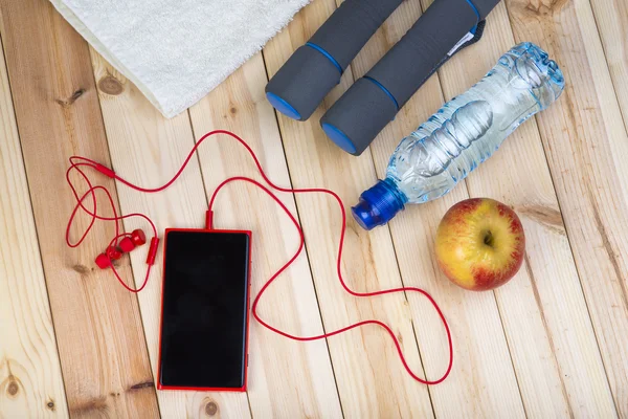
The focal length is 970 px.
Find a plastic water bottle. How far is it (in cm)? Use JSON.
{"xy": [463, 134], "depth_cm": 81.0}
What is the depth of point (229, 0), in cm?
83.0
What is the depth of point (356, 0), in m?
0.794
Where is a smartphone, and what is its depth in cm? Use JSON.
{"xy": [205, 310], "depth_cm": 80.4}
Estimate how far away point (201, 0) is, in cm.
82.9
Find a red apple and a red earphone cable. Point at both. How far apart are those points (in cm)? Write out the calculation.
Red apple: at (479, 244), depth ≈ 75.3 cm
Red earphone cable: at (283, 268), depth ≈ 81.9 cm
Gap across the image ≈ 15.7 cm
Depth gap = 81.9 - 75.3 = 6.6 cm
Straight-line distance = √(gap across the image² + depth gap²) = √(15.7² + 6.6²) = 17.0 cm
